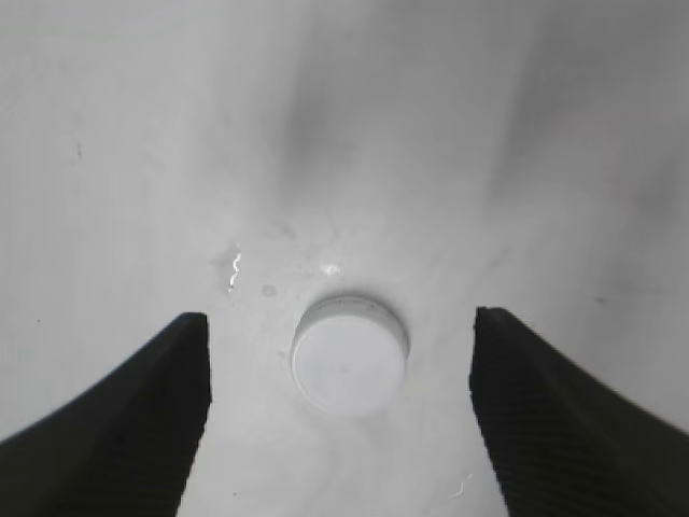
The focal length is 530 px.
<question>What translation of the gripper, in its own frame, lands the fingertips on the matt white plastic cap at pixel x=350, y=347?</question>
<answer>Right: 0.4 centimeters, down: 3.2 centimeters, forward: 4.5 centimeters</answer>
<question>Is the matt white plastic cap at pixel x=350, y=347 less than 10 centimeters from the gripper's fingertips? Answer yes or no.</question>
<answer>Yes</answer>
